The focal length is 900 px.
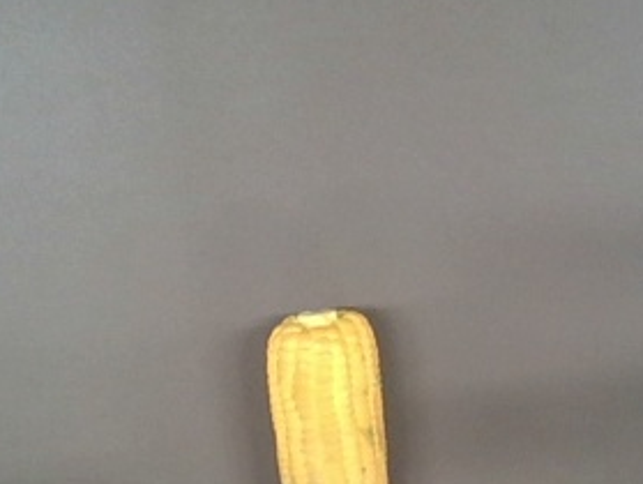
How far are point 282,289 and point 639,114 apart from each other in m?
0.182

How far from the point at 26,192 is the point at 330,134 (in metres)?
0.141

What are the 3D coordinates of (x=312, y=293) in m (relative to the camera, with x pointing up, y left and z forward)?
(-0.025, 0.004, 0.418)

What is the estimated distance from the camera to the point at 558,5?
400mm

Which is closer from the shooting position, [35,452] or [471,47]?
[471,47]

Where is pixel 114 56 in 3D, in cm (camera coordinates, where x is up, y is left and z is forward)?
(8.2, 9.1, 40.8)

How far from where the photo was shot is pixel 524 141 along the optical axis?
0.407 meters

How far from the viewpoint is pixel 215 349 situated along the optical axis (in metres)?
0.422

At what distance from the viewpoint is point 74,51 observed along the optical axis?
408mm

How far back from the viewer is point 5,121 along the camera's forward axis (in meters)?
0.412

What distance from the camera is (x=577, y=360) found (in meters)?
0.418

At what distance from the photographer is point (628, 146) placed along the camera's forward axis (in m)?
0.406

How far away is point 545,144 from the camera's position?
40.7 centimetres

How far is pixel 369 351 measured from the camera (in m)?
0.386

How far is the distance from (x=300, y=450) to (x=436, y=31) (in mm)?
195

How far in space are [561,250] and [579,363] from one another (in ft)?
0.182

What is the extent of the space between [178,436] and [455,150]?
0.617 ft

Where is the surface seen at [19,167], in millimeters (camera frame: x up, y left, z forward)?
(33, 136, 415)

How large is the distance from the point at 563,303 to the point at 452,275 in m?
0.054
